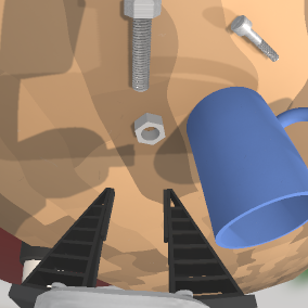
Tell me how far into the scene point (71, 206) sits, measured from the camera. 24.1 centimeters
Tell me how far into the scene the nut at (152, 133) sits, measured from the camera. 17.2 centimeters
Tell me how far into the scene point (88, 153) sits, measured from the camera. 18.5 centimeters
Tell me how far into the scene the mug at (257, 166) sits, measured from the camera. 10.8 centimeters
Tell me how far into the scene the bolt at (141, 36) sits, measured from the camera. 11.0 centimeters
